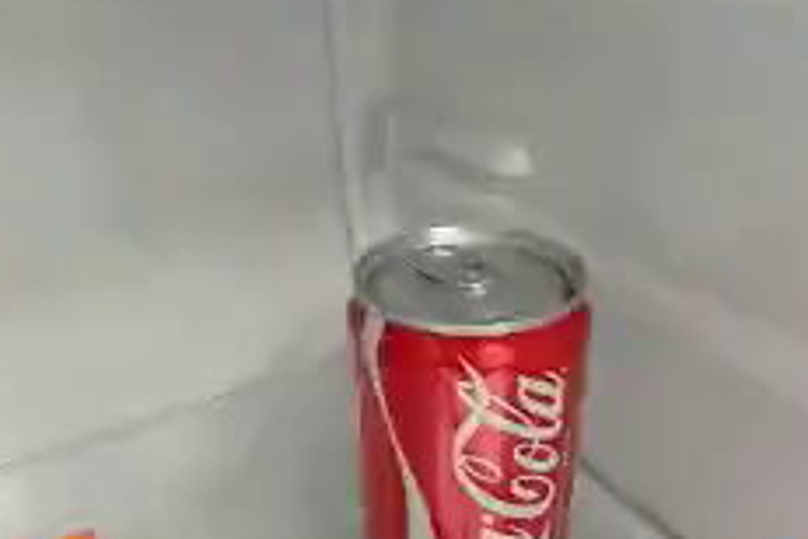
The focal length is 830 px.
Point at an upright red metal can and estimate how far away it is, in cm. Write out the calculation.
Pixel: (473, 463)
Endpoints: (358, 444), (582, 444)
Span in the image = 582 - 358 = 224 px
Real span ~ 5.4 cm
Depth = focal length * real span / span in the image = 830 * 5.4 / 224 = 20.0 cm
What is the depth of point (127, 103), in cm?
29.0
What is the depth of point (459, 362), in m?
0.175
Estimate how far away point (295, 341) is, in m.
0.356
